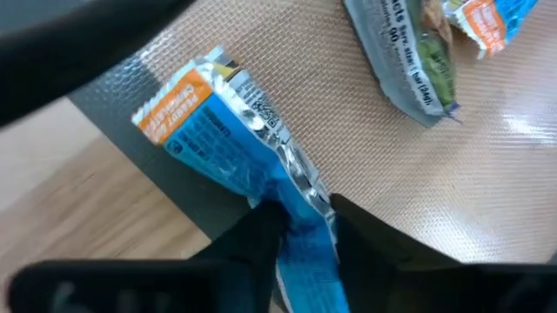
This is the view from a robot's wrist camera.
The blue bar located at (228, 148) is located 43 millimeters from the end effector's fingertips.
